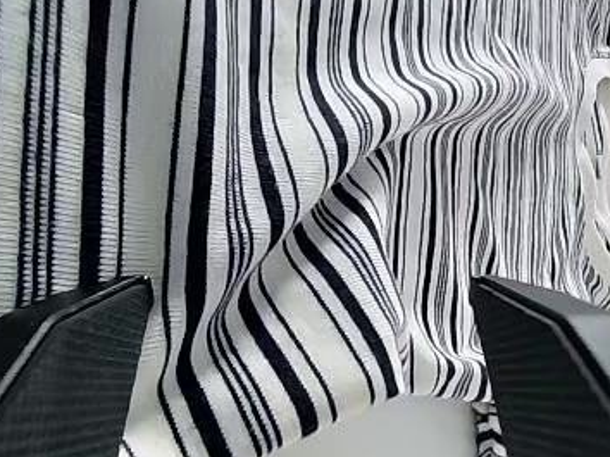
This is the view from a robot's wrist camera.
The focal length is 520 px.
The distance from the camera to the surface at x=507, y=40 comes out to twenty-five centimetres.
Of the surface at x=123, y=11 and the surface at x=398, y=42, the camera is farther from the surface at x=398, y=42.
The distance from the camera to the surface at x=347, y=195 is fifteen centimetres.
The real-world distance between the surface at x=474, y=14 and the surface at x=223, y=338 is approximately seventeen centimetres.
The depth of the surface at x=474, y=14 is twenty-two centimetres.
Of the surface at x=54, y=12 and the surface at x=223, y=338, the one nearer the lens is the surface at x=54, y=12.
